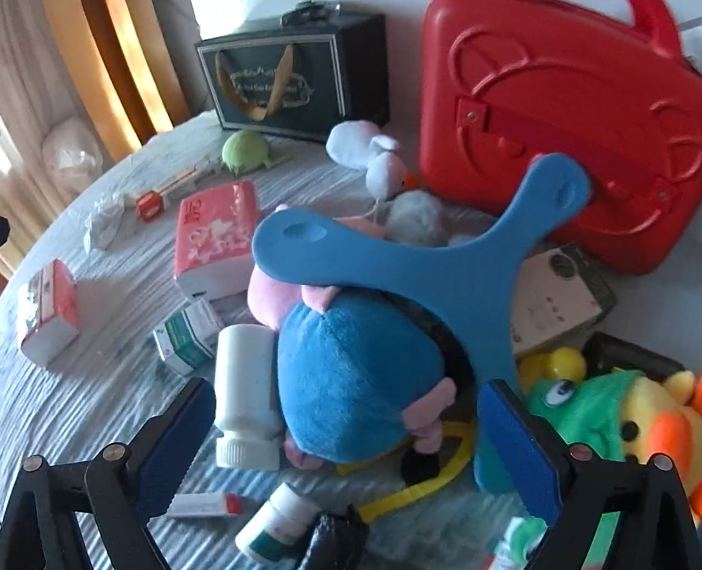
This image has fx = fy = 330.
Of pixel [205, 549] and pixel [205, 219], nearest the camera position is pixel [205, 549].
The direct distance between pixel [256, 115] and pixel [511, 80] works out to 37.2 cm.
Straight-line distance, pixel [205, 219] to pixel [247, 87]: 26.1 cm.
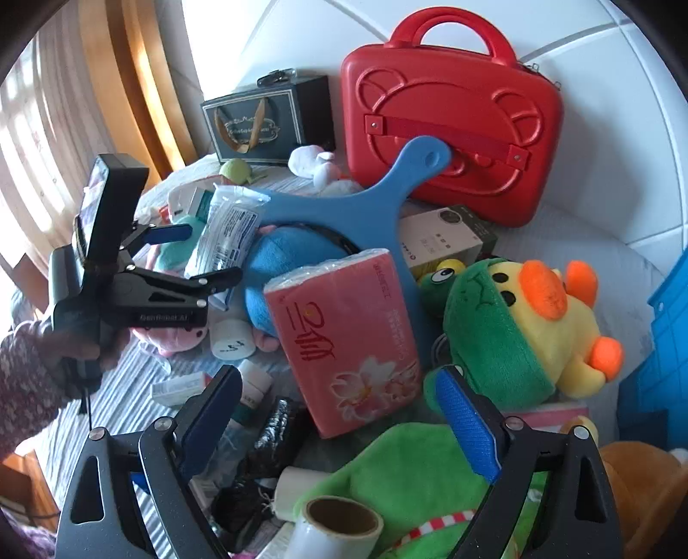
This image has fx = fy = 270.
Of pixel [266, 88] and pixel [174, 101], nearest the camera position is pixel [266, 88].
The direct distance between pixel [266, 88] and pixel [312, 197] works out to 31.5 cm.
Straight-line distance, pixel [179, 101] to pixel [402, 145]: 72.0 cm.
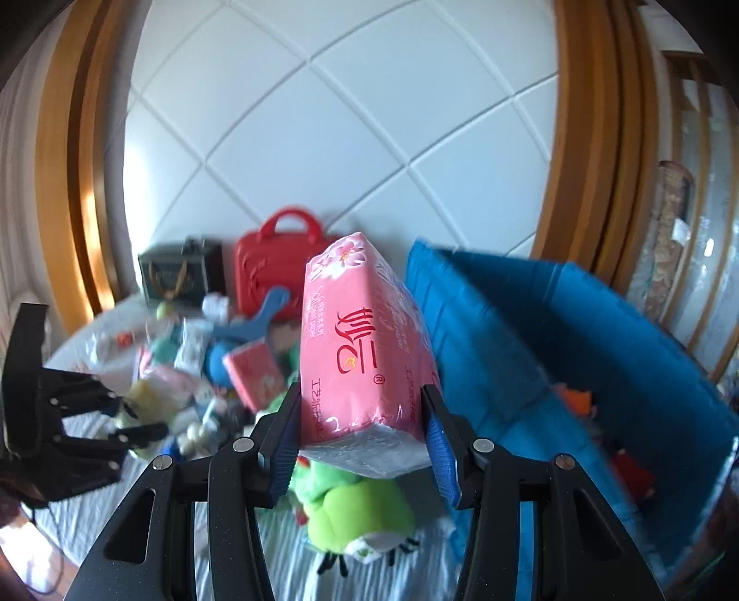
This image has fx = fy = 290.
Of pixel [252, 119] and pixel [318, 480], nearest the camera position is pixel [318, 480].
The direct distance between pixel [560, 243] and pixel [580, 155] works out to 29.8 cm.
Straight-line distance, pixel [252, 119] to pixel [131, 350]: 71.7 cm.
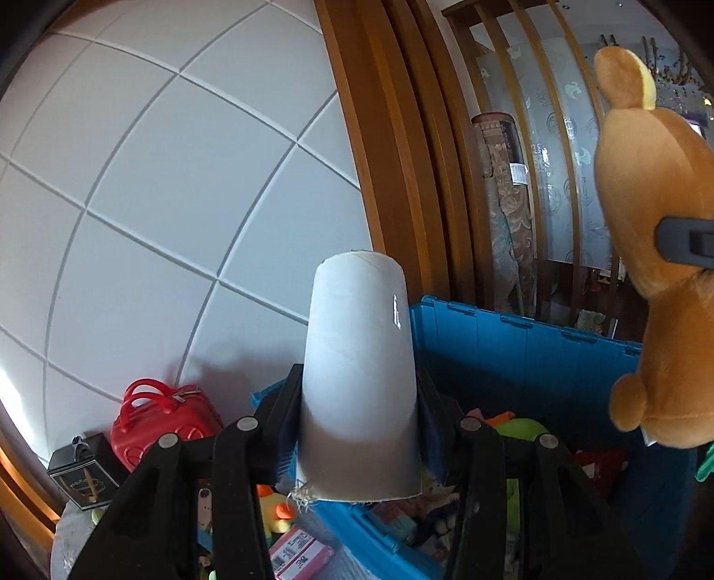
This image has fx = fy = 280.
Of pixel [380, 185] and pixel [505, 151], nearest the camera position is pixel [380, 185].
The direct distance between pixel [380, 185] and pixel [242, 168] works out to 36.8 cm.
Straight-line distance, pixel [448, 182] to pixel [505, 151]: 44.1 cm.
